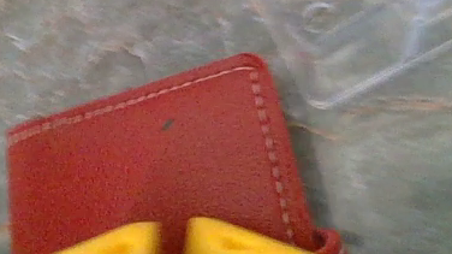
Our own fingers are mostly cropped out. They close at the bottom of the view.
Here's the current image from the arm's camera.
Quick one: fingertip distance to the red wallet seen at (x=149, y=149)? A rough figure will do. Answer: around 2 cm
